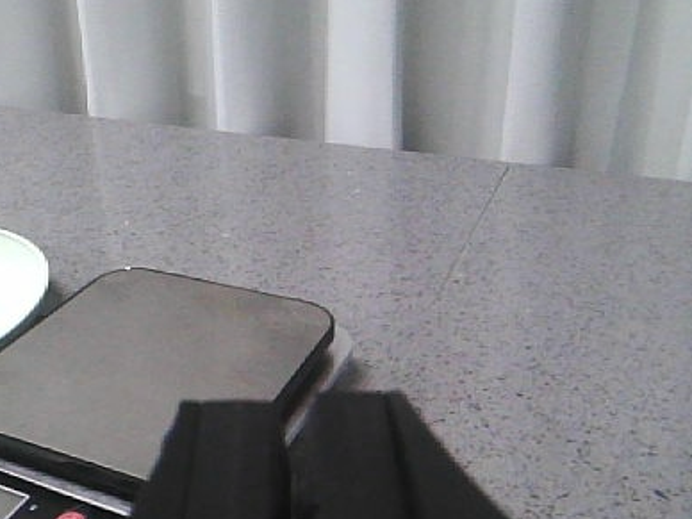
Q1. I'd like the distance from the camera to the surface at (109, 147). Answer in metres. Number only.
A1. 0.746

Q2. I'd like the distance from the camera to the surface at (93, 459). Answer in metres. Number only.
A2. 0.336

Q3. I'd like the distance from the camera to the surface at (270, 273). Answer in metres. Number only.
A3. 0.544

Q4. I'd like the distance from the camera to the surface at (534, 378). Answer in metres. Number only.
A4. 0.451

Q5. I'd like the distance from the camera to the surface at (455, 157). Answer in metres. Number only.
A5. 0.725

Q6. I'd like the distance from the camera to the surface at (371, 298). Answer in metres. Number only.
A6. 0.519

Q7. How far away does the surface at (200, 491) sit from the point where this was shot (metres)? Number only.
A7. 0.086

